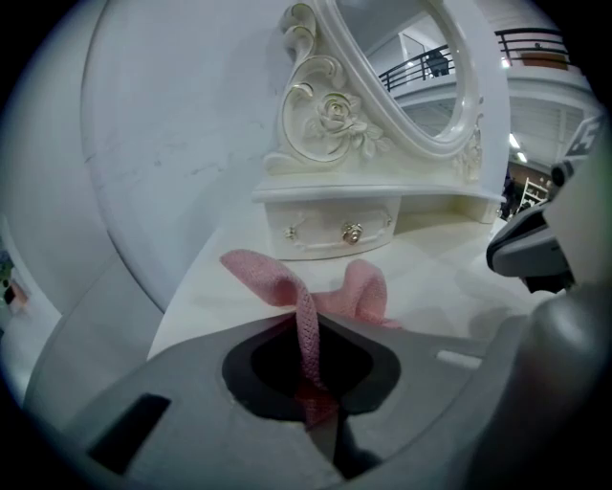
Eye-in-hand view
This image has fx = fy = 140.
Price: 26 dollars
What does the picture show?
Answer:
A gripper holds a pink piece of fabric over a white vanity table with an ornate mirror and a drawer.
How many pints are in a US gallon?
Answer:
There are 8 pints in a US gallon.
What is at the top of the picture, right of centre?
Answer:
It is a mirror in an ornate white frame.
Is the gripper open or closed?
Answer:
Closed on pink fabric
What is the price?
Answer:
26 dollars
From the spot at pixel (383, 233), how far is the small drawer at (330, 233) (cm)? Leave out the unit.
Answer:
8.6
